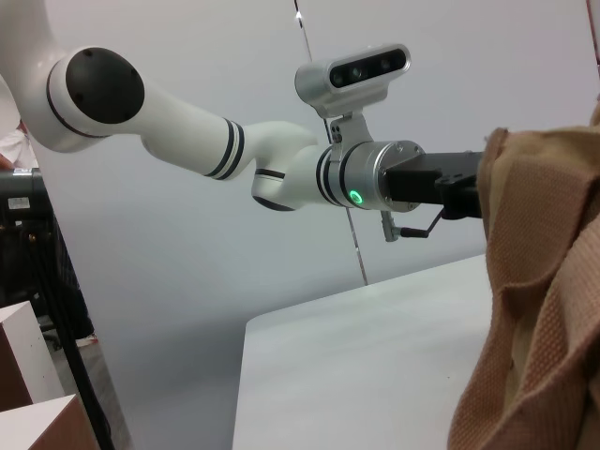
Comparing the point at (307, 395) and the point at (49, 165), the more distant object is the point at (49, 165).
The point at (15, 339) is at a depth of 272.3 centimeters.
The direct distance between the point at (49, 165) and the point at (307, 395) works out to 47.9 centimeters.
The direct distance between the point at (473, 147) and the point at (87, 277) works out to 60.0 centimeters.
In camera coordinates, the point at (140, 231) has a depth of 81.7 centimeters.
